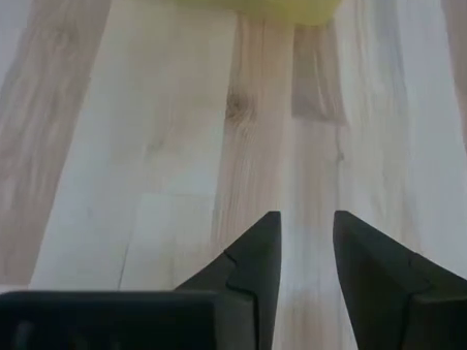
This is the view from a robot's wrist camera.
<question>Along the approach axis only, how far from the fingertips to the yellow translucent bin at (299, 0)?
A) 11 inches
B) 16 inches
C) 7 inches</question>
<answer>C</answer>
